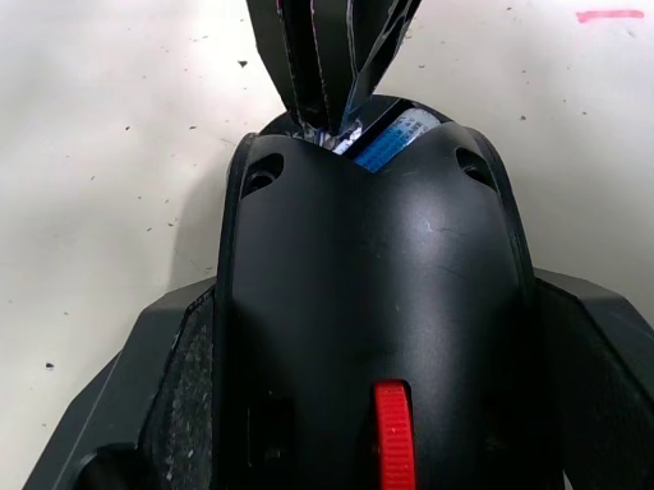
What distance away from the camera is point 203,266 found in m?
0.12

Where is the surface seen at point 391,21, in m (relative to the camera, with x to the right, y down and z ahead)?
(0.010, -0.036, 0.080)

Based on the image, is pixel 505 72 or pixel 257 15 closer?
pixel 257 15

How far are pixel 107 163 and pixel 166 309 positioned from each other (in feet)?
0.24

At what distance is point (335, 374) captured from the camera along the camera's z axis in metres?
0.08

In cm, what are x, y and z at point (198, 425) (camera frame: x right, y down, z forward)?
(-1.8, 2.5, 7.1)

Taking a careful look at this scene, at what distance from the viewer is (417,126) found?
10.3 cm

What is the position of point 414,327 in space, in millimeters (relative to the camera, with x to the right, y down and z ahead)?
(14, 13, 81)

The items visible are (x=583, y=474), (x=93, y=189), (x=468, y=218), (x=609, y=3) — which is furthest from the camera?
(x=609, y=3)

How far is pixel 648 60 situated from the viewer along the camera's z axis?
14.7 centimetres

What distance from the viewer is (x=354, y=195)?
91mm

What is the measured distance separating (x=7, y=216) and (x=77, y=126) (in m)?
0.03

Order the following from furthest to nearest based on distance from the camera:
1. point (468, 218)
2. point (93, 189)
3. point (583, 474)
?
point (93, 189)
point (468, 218)
point (583, 474)

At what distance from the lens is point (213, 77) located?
0.15 meters

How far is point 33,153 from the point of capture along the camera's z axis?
0.442 feet

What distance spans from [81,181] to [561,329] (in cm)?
11.6

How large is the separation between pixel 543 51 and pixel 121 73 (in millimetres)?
128

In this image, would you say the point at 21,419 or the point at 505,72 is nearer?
the point at 21,419

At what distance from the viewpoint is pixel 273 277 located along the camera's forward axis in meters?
0.09

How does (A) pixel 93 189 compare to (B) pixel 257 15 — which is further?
(A) pixel 93 189

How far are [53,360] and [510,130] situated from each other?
0.12 metres

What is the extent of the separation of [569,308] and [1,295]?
0.12 m

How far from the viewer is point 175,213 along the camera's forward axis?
124 millimetres
